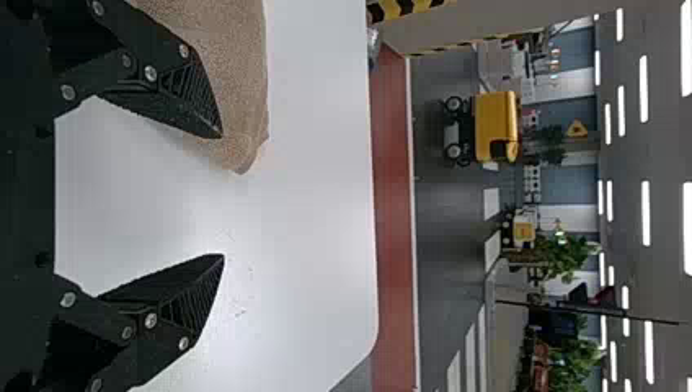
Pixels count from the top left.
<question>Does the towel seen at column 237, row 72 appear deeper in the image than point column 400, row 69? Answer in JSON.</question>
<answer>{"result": false}</answer>
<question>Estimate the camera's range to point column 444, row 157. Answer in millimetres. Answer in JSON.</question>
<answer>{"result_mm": 4186}</answer>
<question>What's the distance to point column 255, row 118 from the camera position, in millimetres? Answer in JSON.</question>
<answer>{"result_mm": 291}</answer>
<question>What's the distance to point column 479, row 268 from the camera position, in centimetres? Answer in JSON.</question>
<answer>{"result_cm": 589.1}</answer>
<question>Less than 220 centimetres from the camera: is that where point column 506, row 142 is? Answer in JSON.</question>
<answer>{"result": false}</answer>
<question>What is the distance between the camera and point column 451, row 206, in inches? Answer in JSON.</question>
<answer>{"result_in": 172.7}</answer>
